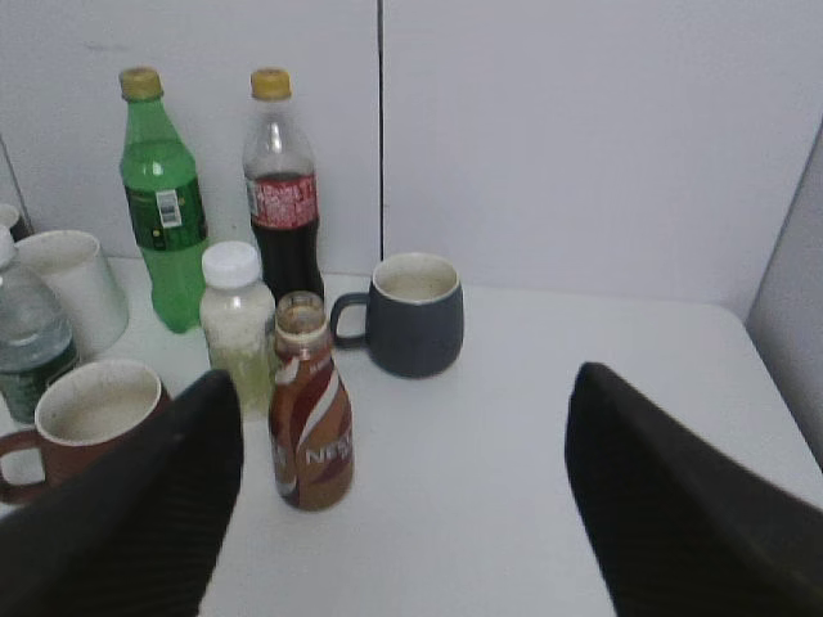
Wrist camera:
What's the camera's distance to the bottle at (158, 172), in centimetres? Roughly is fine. 52 cm
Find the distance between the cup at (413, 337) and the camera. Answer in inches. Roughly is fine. 21 in
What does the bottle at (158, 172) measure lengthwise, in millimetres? 232 mm
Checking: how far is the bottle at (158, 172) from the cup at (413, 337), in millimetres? 248 mm
